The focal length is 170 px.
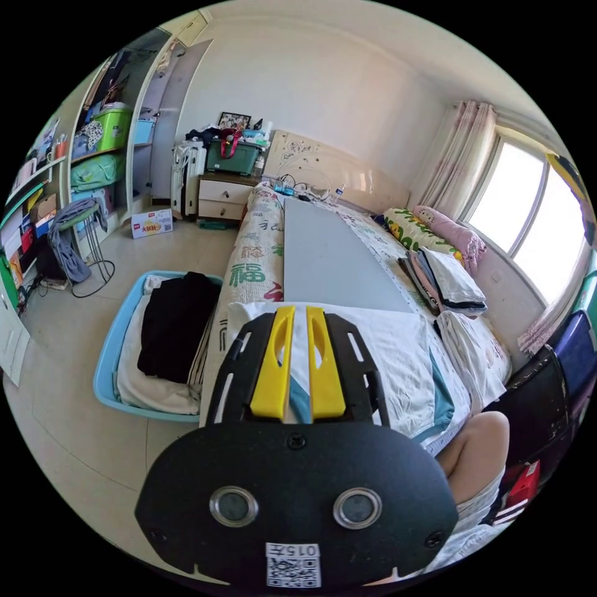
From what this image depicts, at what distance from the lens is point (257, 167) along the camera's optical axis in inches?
56.09

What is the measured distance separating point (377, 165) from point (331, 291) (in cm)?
231.8

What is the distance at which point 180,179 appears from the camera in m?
1.12

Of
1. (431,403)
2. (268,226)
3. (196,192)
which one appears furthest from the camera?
(196,192)

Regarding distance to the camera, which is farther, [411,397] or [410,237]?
[410,237]

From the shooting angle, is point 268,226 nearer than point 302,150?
Yes

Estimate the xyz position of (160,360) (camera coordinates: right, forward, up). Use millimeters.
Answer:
(-394, 385, -161)

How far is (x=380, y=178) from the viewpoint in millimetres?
1810

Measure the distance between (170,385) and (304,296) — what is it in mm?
450

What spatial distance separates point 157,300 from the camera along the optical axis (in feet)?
1.63

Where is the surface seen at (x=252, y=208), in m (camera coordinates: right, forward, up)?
(-0.277, 0.903, 0.551)

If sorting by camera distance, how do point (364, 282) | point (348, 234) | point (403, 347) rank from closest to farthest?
point (403, 347) < point (364, 282) < point (348, 234)

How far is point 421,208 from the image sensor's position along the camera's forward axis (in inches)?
56.16

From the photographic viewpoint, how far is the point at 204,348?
0.48 metres

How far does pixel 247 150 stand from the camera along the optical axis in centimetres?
121.3

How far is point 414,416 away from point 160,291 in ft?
2.69

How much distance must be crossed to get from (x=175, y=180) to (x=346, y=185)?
6.252 feet

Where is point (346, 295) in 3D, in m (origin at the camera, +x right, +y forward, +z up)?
(0.129, 0.471, 0.024)

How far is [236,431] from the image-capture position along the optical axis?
0.154 ft

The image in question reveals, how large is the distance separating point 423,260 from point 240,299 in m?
0.87

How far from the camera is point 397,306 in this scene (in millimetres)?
523

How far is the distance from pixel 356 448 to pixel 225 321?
33.0cm

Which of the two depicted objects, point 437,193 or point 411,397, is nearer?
point 411,397
